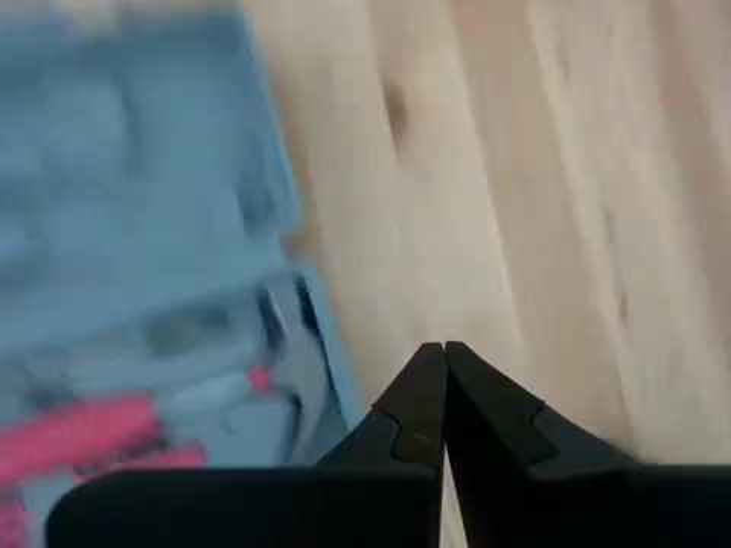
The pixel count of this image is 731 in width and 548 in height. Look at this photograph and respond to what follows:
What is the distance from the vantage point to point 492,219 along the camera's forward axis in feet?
0.812

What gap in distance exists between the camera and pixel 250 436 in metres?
0.200

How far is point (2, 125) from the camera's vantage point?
0.793ft

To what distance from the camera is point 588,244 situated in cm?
24.6

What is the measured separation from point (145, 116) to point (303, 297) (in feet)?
0.393

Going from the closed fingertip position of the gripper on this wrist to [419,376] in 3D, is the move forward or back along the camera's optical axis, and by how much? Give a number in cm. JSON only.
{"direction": "back", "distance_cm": 2.3}

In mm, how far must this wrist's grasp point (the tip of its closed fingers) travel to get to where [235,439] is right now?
123

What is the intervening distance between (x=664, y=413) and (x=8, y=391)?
28.9 cm

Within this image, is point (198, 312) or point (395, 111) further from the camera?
point (395, 111)

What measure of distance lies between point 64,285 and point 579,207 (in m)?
0.251

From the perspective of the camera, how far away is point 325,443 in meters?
0.200

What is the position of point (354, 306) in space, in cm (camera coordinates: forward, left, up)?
(23.9, 0.5, -1.6)

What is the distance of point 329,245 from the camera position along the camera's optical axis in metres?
0.244

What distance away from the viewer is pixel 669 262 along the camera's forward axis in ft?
0.803

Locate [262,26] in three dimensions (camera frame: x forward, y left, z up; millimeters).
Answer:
(264, 54, 131)

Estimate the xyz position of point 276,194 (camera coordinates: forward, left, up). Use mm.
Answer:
(236, 42, 38)

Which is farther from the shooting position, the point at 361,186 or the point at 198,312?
the point at 361,186

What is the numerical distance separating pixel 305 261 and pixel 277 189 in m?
0.036

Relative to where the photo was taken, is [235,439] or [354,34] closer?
[235,439]

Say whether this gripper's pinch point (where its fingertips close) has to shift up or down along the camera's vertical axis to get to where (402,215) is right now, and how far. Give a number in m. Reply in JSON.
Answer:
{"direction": "up", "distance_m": 0.049}

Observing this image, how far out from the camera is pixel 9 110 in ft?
0.797

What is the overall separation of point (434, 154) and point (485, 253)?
57 millimetres

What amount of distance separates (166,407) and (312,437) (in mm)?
60

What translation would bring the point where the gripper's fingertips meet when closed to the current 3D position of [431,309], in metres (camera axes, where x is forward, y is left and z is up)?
(0.131, -0.016, 0.002)

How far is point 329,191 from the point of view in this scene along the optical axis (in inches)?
9.79
